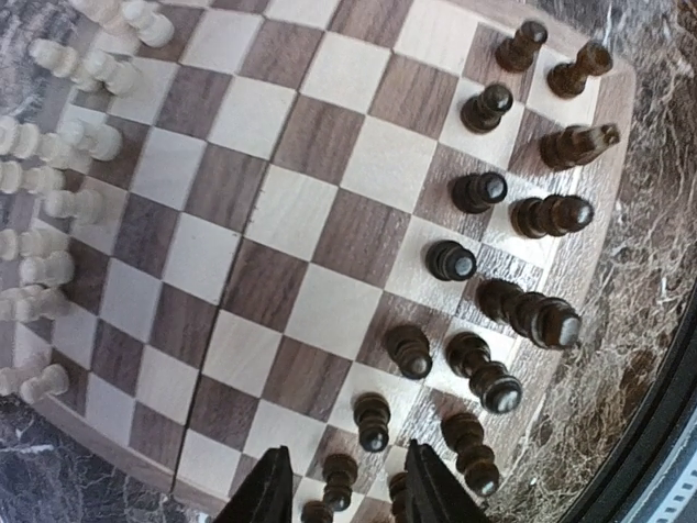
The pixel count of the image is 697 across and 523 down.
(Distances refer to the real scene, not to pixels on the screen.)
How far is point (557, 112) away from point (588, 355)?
0.399 feet

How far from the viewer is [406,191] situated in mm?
140

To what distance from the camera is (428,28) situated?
0.135 meters

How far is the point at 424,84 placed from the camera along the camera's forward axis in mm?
136

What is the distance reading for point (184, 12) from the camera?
13.8 centimetres

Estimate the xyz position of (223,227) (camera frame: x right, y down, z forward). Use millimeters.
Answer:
(-49, -13, 143)

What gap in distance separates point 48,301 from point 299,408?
0.424 feet

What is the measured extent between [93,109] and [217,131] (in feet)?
0.237

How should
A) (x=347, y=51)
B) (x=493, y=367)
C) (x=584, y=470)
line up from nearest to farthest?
(x=493, y=367) → (x=347, y=51) → (x=584, y=470)

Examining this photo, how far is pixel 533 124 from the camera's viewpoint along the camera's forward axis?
0.446ft

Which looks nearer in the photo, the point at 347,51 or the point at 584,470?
the point at 347,51

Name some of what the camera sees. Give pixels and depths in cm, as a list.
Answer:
- standing dark pawn [341, 480]: 13.5 cm

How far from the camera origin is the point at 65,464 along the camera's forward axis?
7.33 inches

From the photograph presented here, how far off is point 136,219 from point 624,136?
8.72 inches

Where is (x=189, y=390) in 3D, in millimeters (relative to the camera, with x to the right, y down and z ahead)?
(-69, 57, 149)

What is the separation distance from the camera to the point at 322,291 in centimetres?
14.4

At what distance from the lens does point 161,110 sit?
14.2 centimetres

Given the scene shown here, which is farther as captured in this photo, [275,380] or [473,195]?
[275,380]
